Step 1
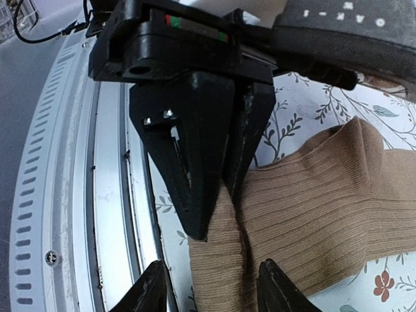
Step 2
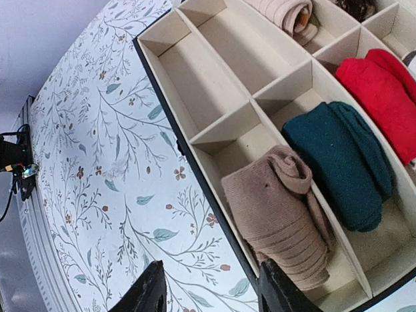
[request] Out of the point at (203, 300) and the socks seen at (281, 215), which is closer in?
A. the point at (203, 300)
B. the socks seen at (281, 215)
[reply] B
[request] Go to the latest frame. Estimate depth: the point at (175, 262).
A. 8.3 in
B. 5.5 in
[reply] A
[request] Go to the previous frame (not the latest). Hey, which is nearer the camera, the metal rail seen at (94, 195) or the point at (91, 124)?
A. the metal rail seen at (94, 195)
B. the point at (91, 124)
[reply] A
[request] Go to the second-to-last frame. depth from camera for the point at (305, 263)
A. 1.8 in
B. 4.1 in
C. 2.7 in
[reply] B
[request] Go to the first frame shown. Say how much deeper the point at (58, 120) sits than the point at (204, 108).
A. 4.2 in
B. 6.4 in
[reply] A
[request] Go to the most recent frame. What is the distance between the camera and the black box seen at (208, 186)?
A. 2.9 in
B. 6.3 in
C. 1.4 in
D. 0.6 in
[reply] B
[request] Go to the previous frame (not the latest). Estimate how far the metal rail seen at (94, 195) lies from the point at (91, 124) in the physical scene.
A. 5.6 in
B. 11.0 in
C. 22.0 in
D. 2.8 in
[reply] D
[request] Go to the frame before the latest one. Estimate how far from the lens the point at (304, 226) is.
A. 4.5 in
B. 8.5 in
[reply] A
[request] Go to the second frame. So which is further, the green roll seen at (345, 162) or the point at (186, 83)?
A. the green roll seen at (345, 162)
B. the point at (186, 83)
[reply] B
